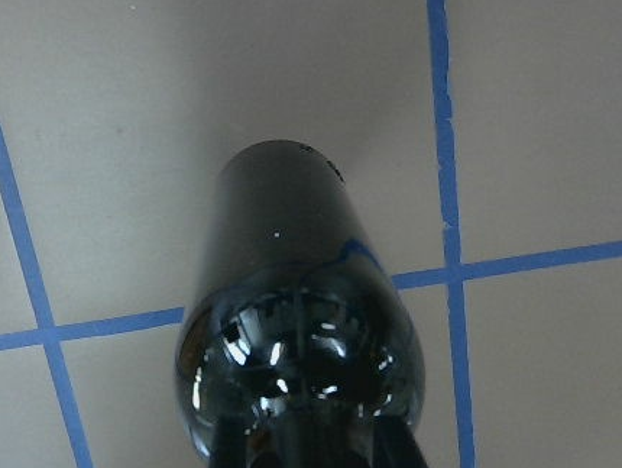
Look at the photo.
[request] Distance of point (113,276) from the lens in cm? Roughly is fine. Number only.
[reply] 38
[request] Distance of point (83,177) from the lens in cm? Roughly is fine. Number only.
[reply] 36
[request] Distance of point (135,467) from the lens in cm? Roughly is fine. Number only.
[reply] 42
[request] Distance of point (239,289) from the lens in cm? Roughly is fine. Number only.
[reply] 19
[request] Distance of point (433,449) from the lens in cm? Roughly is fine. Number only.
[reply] 44
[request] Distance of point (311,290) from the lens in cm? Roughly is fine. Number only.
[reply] 18
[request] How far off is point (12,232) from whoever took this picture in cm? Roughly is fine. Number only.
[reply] 37
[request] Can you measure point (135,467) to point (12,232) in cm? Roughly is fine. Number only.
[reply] 17
